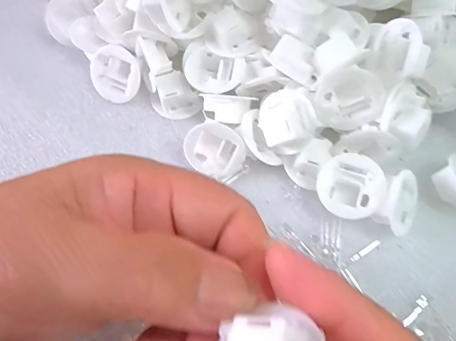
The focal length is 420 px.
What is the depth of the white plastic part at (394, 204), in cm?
21.3
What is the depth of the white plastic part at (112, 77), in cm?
25.4
